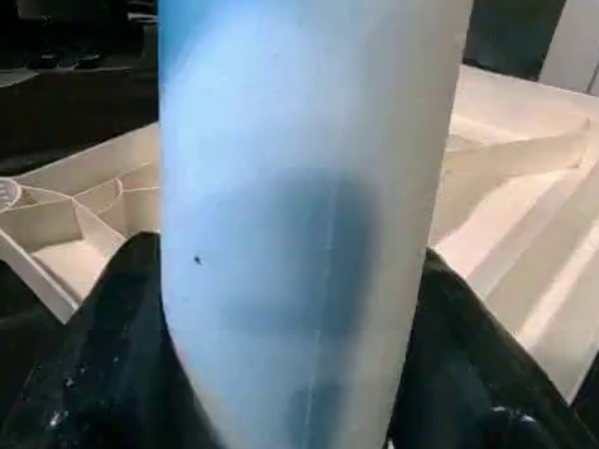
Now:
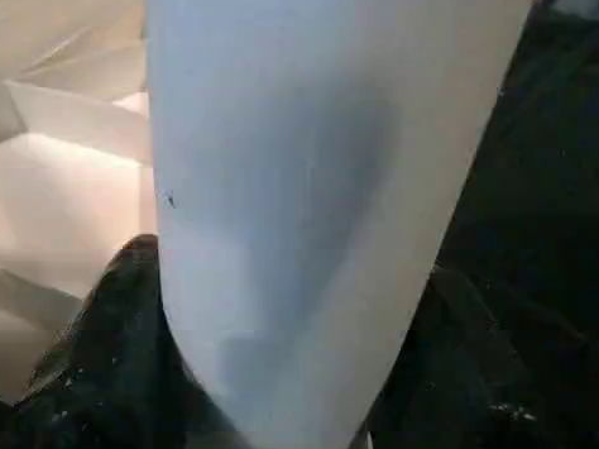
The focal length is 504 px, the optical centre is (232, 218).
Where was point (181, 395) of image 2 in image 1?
on the gripper
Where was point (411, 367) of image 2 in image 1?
on the gripper
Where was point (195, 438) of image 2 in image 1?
on the gripper
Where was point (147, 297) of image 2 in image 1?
on the gripper
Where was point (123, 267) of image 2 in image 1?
on the gripper
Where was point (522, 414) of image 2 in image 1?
on the gripper
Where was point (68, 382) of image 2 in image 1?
on the gripper
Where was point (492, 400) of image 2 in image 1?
on the gripper
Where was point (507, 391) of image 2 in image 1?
on the gripper
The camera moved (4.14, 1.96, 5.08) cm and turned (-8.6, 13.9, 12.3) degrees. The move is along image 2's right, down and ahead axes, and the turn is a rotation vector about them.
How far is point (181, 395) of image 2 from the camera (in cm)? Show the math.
In image 1: it moves with the camera, so can't triangulate
Estimated depth: about 7.5 cm
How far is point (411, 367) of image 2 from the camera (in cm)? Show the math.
In image 1: it moves with the camera, so can't triangulate
Estimated depth: about 7.4 cm
